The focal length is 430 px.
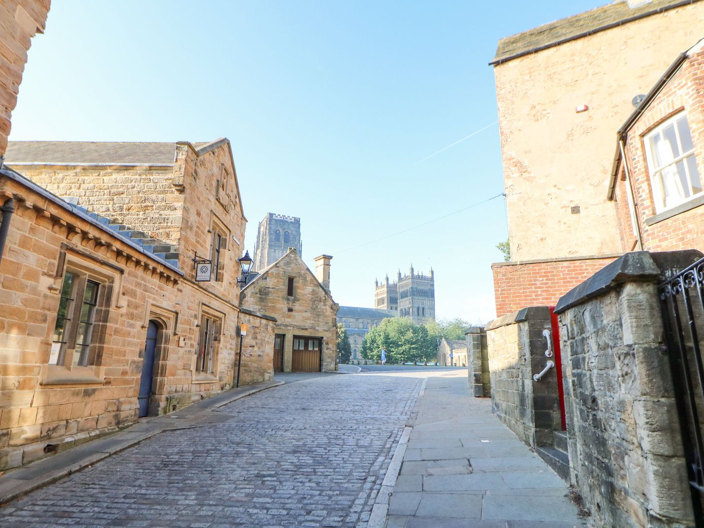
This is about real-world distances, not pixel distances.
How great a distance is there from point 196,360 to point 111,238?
5.85 meters

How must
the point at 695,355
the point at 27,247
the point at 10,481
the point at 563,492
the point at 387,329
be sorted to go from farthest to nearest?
the point at 387,329
the point at 27,247
the point at 10,481
the point at 563,492
the point at 695,355

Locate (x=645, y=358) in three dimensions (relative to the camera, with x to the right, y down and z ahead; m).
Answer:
(1.87, 0.60, 2.71)

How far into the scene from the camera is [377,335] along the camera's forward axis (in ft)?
222

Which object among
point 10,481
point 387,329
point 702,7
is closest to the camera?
point 10,481

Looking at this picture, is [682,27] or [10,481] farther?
[682,27]

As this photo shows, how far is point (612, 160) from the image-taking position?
12012mm

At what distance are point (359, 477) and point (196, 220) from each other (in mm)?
9412

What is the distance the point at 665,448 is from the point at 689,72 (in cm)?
759

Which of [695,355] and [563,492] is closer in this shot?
[695,355]

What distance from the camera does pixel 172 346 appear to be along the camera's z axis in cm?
1104

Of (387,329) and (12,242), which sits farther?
(387,329)

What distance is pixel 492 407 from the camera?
9710 millimetres

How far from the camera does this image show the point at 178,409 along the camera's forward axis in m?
11.2

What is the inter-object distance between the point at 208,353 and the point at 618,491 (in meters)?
12.7

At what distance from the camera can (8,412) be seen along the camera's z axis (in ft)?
20.1

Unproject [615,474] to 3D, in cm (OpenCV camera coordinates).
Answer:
(200, 160, 322)

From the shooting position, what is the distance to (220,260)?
15.0 m

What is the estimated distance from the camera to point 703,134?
23.0 ft

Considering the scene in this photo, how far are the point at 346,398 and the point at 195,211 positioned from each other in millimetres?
7277

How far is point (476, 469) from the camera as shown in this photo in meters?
5.44

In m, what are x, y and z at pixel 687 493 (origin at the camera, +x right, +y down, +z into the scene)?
(2.00, 1.37, 2.52)

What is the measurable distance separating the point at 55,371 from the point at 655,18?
1728 centimetres
